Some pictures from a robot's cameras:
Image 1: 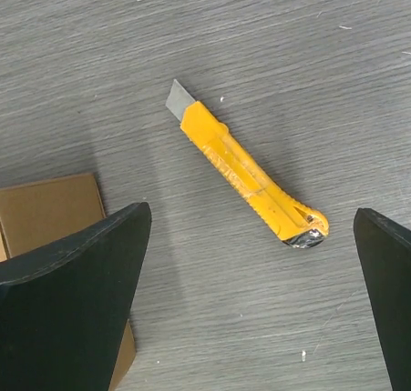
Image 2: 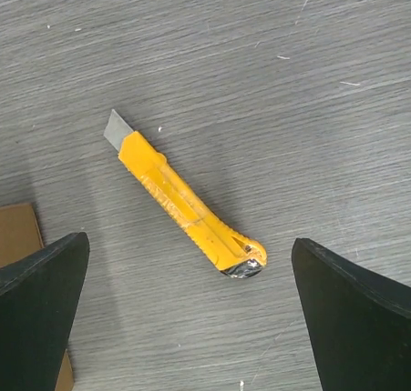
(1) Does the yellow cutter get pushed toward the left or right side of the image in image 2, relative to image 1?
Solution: Left
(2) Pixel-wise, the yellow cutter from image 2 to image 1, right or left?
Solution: Right
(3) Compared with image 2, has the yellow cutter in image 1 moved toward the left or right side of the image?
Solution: Right
